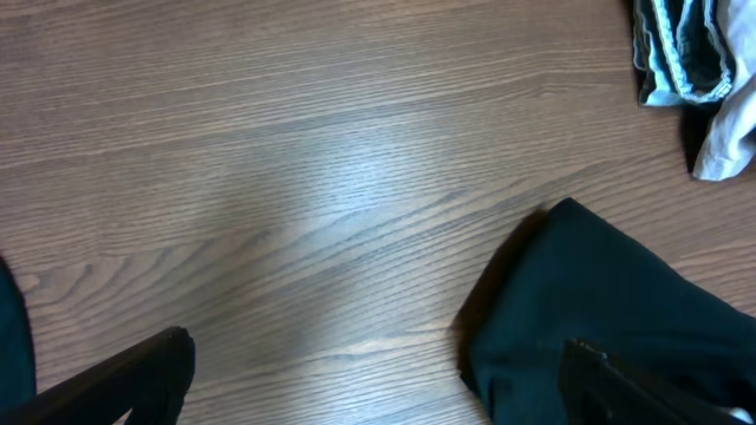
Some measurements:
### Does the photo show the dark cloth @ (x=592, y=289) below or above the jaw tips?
above

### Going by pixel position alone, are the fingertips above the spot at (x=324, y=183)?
no

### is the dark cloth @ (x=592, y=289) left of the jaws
no

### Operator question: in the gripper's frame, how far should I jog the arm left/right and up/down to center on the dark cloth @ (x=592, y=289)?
right 18.7 cm, then down 13.6 cm

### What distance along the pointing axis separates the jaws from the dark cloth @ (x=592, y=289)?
20.1 cm

